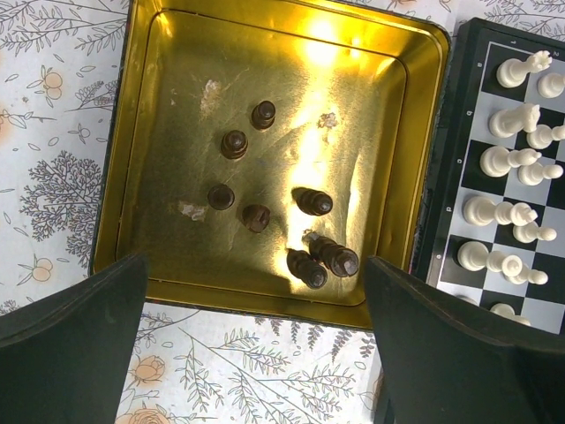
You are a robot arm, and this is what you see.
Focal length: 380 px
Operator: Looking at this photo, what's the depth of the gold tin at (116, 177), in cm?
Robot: 19.3 cm
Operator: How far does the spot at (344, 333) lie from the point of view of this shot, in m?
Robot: 0.262 m
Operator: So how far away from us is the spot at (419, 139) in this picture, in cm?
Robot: 22.4 cm
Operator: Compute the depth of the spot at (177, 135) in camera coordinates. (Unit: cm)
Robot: 23.4 cm
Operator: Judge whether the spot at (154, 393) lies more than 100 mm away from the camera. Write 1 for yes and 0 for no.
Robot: 1
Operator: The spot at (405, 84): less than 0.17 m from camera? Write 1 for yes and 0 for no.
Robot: 0
